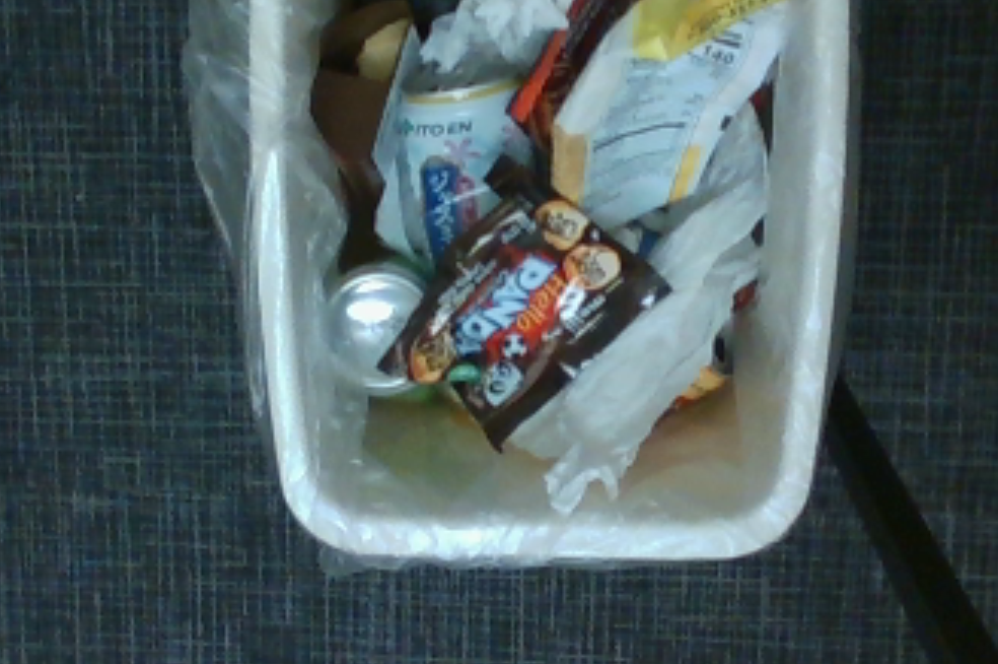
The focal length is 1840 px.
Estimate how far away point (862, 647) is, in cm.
122.9
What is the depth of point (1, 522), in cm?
125.0
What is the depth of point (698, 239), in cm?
79.3
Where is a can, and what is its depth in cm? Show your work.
Location: (369, 306)
Endpoints: (377, 263), (377, 394)
Apparent size = 394 - 263 = 131 px
True size ≈ 5.7 cm
Depth = focal length * true size / apparent size = 1840 * 5.7 / 131 = 80.1 cm
